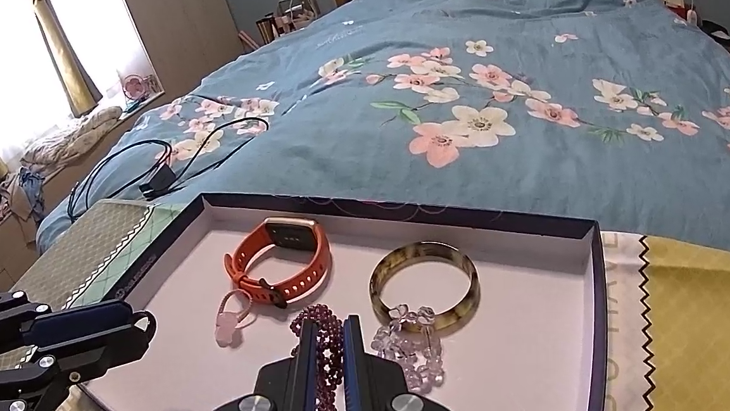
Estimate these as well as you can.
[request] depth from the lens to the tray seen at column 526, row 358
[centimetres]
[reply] 16.5cm
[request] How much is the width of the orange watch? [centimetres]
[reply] 6.2cm
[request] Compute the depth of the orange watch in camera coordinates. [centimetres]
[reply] 26.3cm
